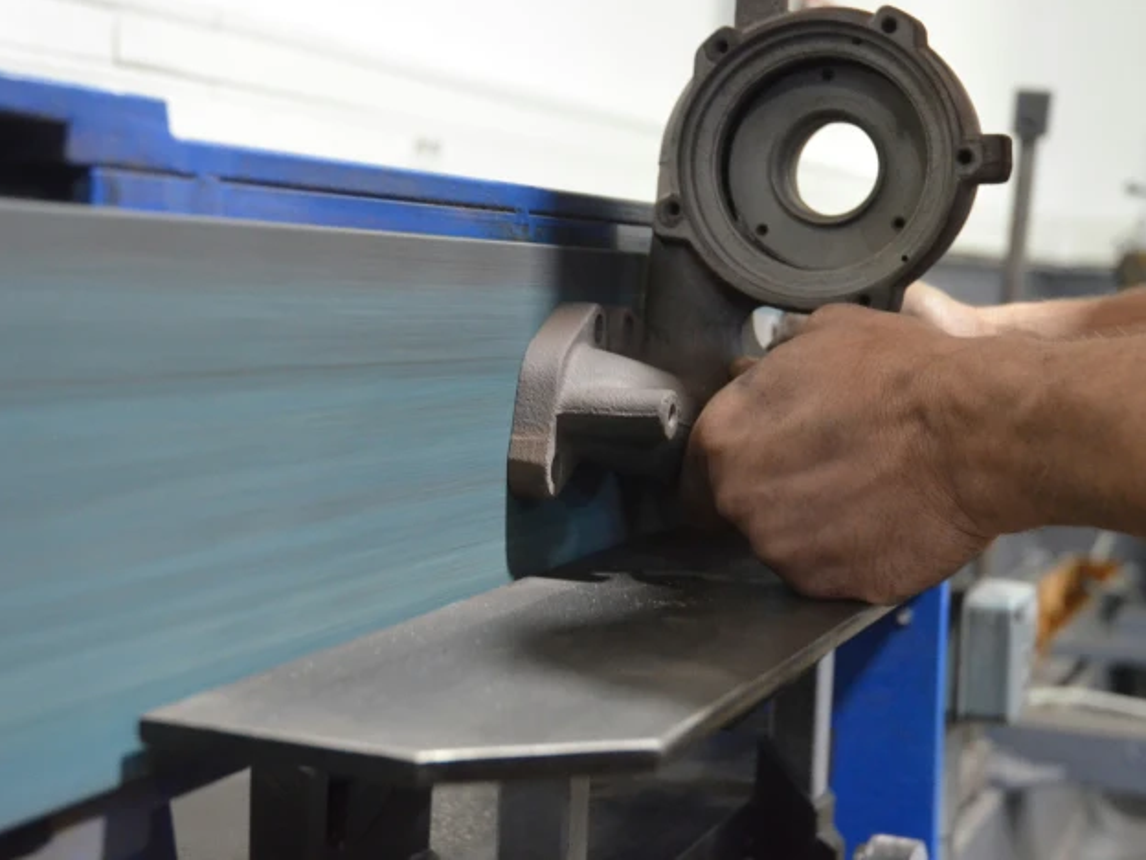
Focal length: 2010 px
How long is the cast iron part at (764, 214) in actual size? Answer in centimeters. 22.2 cm
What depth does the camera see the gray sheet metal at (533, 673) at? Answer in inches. 22.4 in
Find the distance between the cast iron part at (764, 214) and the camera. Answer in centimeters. 74.0 cm
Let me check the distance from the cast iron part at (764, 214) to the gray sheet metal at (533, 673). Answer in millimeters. 241 mm
